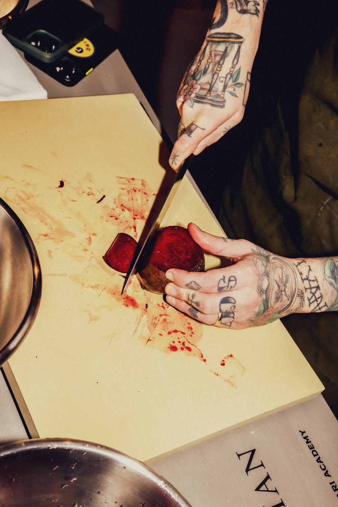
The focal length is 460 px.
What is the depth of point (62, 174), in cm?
71.1
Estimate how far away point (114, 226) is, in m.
0.697
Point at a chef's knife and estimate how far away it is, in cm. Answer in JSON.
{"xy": [157, 221], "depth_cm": 62.7}
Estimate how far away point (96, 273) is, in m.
0.649
